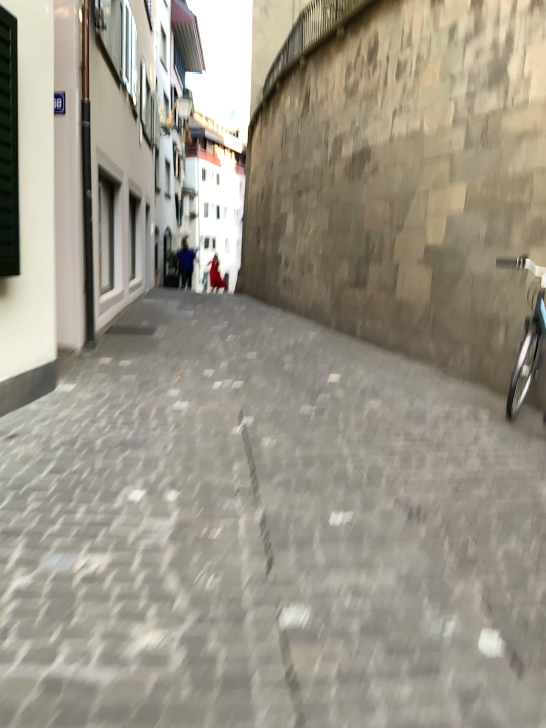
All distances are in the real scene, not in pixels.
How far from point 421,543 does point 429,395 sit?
2.33m

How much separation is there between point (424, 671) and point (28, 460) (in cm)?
230

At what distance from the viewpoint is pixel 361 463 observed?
3.52 metres

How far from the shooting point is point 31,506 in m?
2.71

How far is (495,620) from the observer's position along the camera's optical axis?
2.08m

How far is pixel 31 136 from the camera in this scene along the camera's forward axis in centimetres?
397

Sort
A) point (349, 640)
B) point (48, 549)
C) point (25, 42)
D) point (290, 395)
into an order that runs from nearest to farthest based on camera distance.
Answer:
point (349, 640), point (48, 549), point (25, 42), point (290, 395)

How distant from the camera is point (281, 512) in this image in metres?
2.88

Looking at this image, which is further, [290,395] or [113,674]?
[290,395]

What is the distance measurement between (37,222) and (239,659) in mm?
3291

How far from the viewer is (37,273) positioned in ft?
13.8

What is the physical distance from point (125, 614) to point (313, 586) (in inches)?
27.1

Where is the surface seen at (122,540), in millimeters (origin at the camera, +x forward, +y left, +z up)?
(2486, 614, -756)

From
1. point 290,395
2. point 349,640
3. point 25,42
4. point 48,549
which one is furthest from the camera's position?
point 290,395

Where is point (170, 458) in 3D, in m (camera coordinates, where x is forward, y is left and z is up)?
(3.50, 0.58, -0.59)

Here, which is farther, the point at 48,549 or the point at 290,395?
the point at 290,395

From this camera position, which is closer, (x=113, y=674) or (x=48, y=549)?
(x=113, y=674)

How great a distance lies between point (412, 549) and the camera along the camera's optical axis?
8.36ft

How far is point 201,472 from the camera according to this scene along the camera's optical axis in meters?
3.34

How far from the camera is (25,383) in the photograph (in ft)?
13.9

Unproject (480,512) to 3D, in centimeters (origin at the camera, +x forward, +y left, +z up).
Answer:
(289, -100, -74)

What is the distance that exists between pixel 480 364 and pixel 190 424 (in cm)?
245

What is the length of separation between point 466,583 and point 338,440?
167cm
